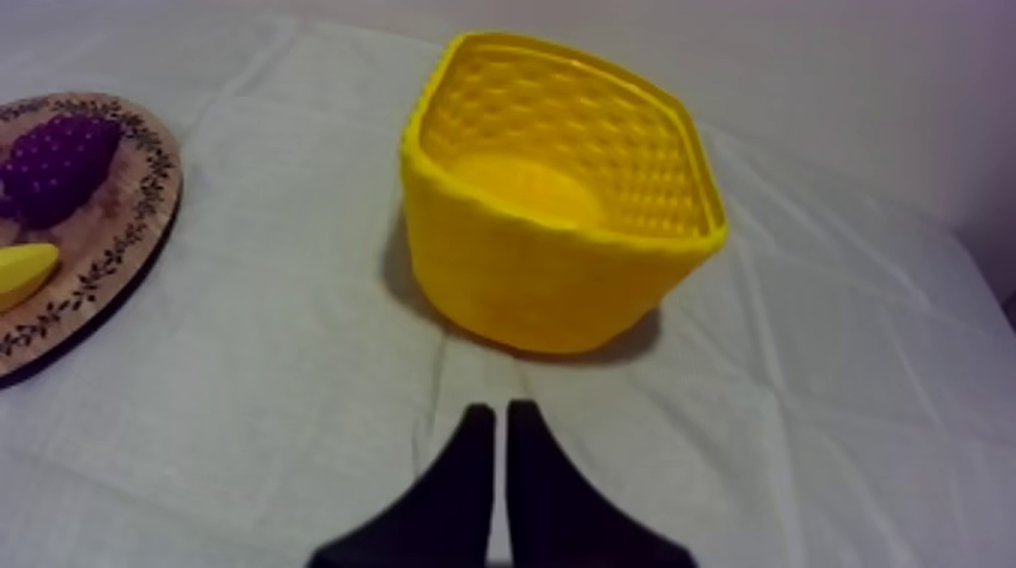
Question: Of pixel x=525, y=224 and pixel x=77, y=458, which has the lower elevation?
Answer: pixel x=77, y=458

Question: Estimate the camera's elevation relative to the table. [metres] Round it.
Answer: 0.27 meters

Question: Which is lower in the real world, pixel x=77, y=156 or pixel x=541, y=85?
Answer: pixel x=77, y=156

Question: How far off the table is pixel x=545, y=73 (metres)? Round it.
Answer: 0.08 meters

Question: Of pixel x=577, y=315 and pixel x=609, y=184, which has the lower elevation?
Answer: pixel x=609, y=184

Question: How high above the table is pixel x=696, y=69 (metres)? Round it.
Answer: 0.06 meters

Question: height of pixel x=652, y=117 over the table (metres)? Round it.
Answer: 0.08 meters

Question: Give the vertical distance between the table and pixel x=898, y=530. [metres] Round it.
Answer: 0.00 meters

